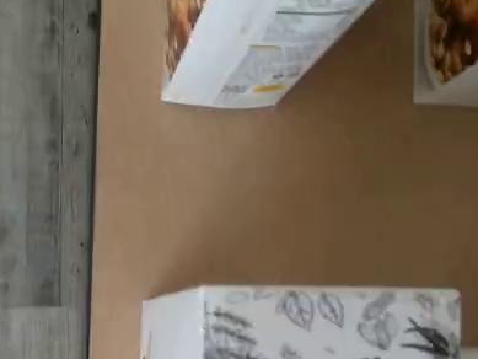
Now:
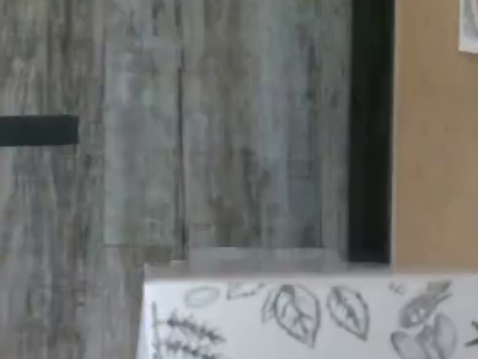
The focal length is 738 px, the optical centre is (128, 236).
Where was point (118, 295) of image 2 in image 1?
out of view
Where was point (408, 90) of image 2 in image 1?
[108, 139]
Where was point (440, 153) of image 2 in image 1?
[141, 205]
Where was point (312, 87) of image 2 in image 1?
[54, 138]
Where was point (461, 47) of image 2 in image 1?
[161, 95]
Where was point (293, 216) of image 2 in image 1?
[30, 273]
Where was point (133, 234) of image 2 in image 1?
out of view
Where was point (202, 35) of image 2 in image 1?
out of view
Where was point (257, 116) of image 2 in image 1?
out of view
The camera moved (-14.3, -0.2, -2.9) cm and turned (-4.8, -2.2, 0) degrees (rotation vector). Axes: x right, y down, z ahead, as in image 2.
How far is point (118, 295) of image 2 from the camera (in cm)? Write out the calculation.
Same point in image 1: out of view, so can't triangulate
Depth ≈ 45.4 cm
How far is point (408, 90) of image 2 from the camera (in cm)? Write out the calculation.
Same point in image 1: (108, 139)
Lens distortion: small
With the camera's turn undone = (108, 139) rotated by (4.8, 2.2, 0) degrees = (136, 75)
Disparity in x = 136 - 408 = -272 px
Pixels from centre = 136 - 128 = 8 px
Depth = (focal length × move right - pixels from centre × move ahead) / disparity = (738 × (-14.3) - 8 × (-2.9)) / (-272) = (-10553.4 - (-23.2)) / (-272) = -10530.2 / (-272) = 38.7 cm
